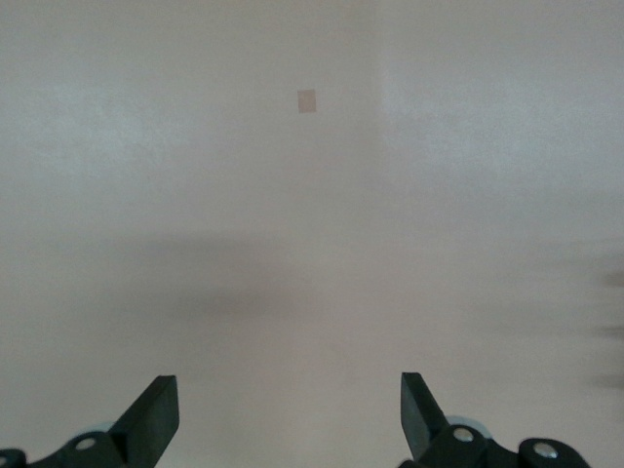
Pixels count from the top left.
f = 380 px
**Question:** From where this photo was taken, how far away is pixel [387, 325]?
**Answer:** 21.8 in

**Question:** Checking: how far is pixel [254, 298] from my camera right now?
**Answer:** 22.2 in

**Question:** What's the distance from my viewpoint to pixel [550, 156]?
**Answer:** 19.8 in

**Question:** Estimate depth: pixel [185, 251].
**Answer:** 22.0 in

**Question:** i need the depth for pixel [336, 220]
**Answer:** 21.1 in

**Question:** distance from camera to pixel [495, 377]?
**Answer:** 21.9 in

